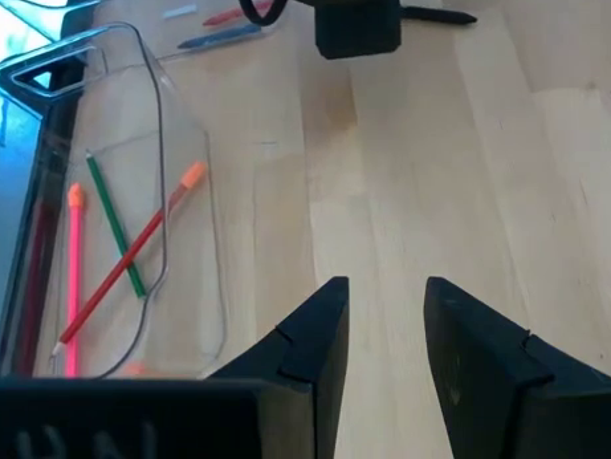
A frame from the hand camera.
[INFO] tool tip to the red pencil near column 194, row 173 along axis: 0.272 m
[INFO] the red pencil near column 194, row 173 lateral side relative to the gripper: Left
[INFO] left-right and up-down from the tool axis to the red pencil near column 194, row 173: Left by 0.148 m, then down by 0.031 m
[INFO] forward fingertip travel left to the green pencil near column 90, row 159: 0.307 m
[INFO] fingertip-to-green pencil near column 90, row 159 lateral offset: Left by 0.259 m
